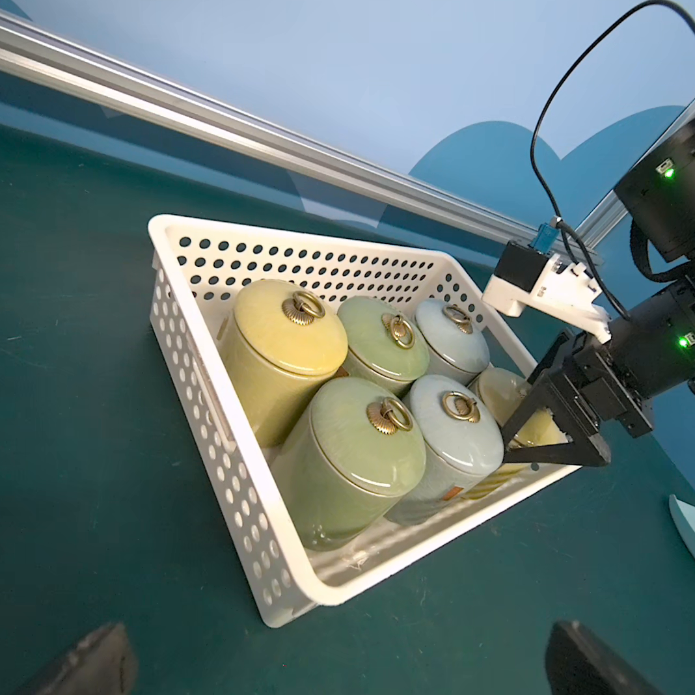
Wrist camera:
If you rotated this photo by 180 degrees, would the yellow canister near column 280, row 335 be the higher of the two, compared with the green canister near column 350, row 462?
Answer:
no
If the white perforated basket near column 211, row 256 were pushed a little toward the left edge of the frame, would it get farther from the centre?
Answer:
yes
